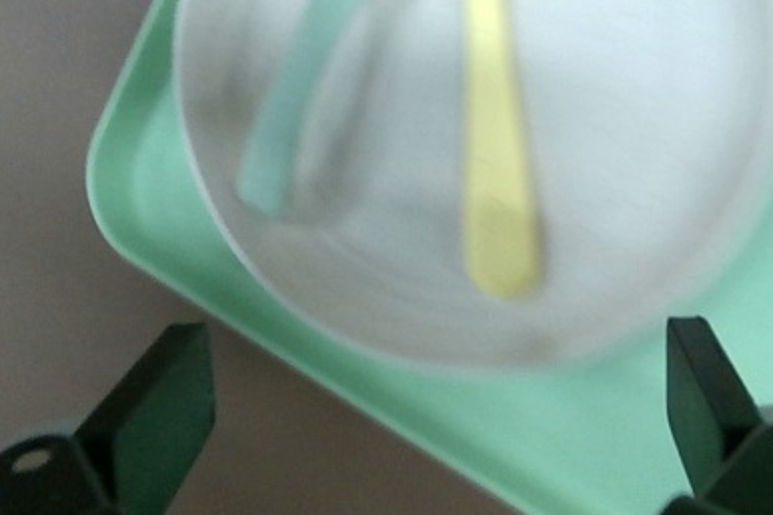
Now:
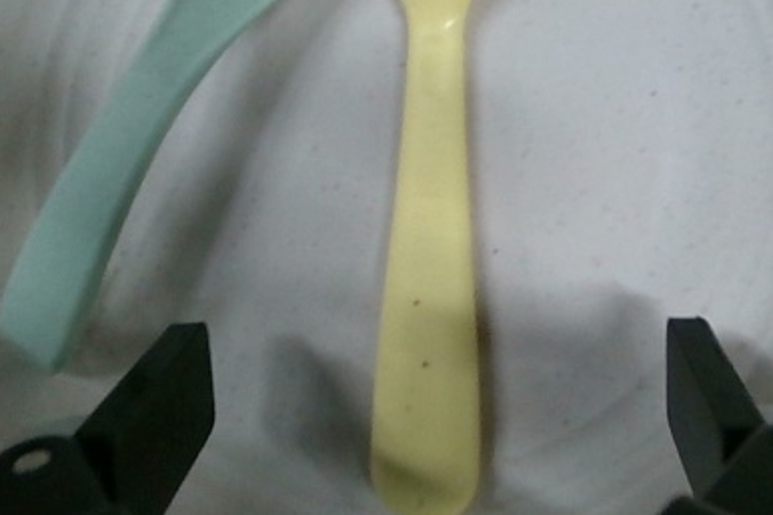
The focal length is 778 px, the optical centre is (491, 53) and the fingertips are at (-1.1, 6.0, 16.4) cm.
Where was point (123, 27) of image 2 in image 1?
[285, 7]
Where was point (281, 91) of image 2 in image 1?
[388, 35]
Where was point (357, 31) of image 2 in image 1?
out of view
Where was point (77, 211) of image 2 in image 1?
[277, 120]
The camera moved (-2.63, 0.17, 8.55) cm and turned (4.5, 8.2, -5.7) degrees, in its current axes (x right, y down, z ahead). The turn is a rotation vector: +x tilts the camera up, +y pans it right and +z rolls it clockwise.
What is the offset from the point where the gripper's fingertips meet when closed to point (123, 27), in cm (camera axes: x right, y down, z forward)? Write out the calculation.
Match in image 1: (285, 7)
Lens distortion: small
Corrected for the turn = (285, 7) rotated by (-4.5, -8.2, 5.7) degrees = (164, 40)
Disparity in x = 164 - 123 = 41 px
Pixels from centre = 164 - 491 = -327 px
Depth = (focal length · move right - pixels from centre · move ahead) / disparity = (778 · (-2.63) - (-327) · 8.55) / 41 = (-2046.14 - (-2795.85)) / 41 = 749.71 / 41 = 18.3 cm
Right of the camera = (x - centre x) · depth / focal length = (123 - 491) · 18.3 / 778 = -8.7 cm
Down from the camera = (y - centre y) · depth / focal length = (27 - 53) · 18.3 / 778 = -0.6 cm
From the fingertips = (right, down, depth) - fingertips = (-8.7, -0.6, 18.3) - (-1.1, 6.0, 16.4) = (-7.6, -6.6, 1.9) cm
Would the fingertips close on that exact spot? no
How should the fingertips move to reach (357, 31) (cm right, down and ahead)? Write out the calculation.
Match in image 1: out of view, so can't triangulate
Depth by eye ≈ 17.9 cm
Right of the camera = (x - centre x) · depth / focal length = (357 - 491) · 17.9 / 778 = -3.1 cm
Down from the camera = (y - centre y) · depth / focal length = (31 - 53) · 17.9 / 778 = -0.5 cm
From the fingertips = (right, down, depth) - fingertips = (-3.1, -0.5, 17.9) - (-1.1, 6.0, 16.4) = (-2.0, -6.5, 1.5) cm
Would the fingertips close on that exact spot? no
